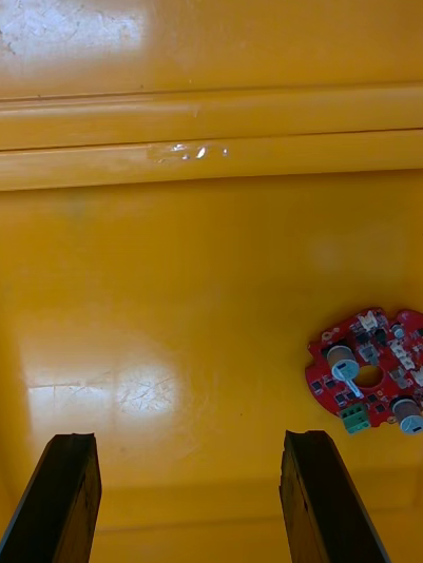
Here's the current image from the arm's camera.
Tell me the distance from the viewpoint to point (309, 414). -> Estimated at 0.295 m.
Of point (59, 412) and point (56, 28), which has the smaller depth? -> Point (56, 28), by the look of it.
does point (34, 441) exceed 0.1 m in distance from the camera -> Yes.
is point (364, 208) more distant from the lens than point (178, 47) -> Yes.
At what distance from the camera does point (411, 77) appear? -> Looks like 0.212 m.
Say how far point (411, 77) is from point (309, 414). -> ~0.218 m
